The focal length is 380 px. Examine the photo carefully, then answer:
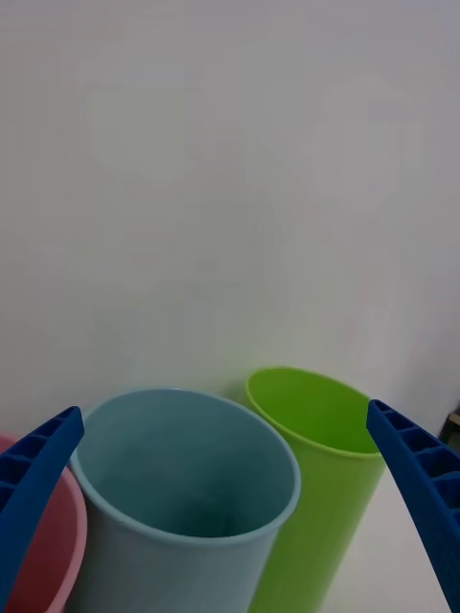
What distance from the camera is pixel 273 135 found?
34.7cm

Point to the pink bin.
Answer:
(53,566)

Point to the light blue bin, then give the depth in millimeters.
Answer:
(182, 546), 200 millimeters

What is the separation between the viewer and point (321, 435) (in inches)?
18.44

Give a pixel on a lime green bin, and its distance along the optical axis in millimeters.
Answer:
[325,468], 322 millimeters

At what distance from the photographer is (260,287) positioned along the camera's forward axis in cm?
40.7

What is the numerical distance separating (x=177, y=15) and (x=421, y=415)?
108.7cm

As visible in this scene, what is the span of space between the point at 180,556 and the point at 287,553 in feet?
0.64

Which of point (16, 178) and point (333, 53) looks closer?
point (16, 178)

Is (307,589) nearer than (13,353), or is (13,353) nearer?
(13,353)

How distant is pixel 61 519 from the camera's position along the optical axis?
207 mm

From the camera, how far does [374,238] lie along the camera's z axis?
0.53 m

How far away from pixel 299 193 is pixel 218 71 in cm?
14.8

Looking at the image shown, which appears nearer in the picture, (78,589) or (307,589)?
(78,589)

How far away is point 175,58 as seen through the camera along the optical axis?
0.27 m

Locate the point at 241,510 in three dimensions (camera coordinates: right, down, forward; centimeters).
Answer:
(1.2, 17.7, 32.7)

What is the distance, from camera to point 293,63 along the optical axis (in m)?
0.34

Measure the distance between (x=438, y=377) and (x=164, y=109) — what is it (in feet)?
3.34

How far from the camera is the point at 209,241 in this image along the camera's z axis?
34.0 centimetres

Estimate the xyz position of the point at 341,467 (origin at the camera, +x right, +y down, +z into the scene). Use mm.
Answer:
(97, 138, 323)
